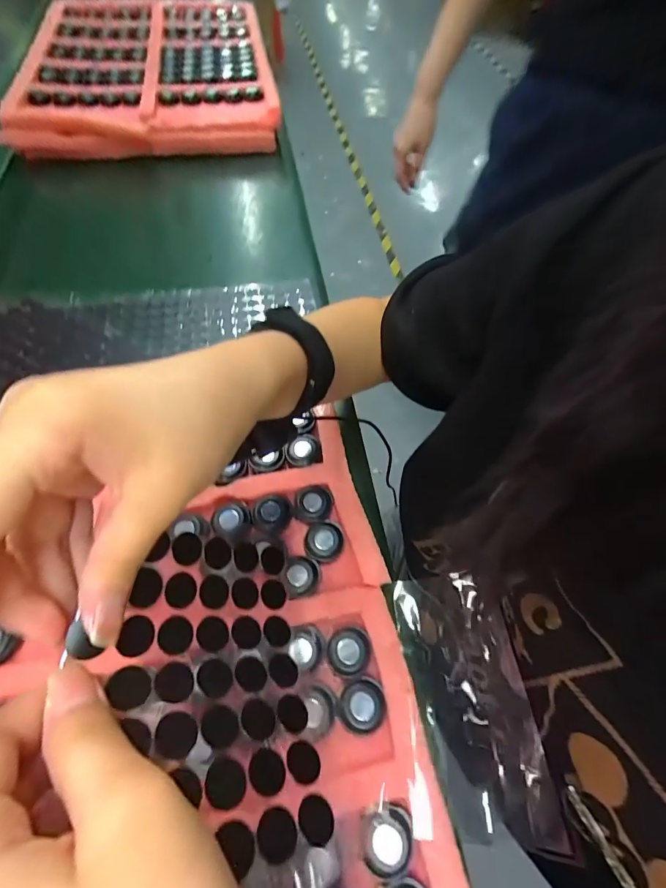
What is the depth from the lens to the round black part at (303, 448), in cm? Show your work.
Opposite edges: (285, 450), (320, 450)
Physical size parallel to the image plane ≈ 2.9 cm
Size in the image = 320 - 285 = 35 px
Focal length ≈ 410 px
Distance from the camera = focal length · physical size / size in the image = 410 · 2.9 / 35 = 34.0 cm
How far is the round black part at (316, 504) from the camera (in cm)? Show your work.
Opposite edges: (294, 504), (333, 504)
Physical size parallel to the image plane ≈ 3.0 cm
Size in the image = 333 - 294 = 39 px
Distance from the camera = focal length · physical size / size in the image = 410 · 3.0 / 39 = 31.5 cm
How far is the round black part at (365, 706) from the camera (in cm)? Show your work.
Opposite edges: (362, 678), (362, 734)
Physical size parallel to the image plane ≈ 3.3 cm
Size in the image = 734 - 678 = 56 px
Distance from the camera = focal length · physical size / size in the image = 410 · 3.3 / 56 = 24.2 cm
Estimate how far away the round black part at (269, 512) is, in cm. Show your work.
Opposite edges: (252, 514), (291, 514)
Physical size parallel to the image plane ≈ 2.9 cm
Size in the image = 291 - 252 = 39 px
Distance from the camera = focal length · physical size / size in the image = 410 · 2.9 / 39 = 30.5 cm
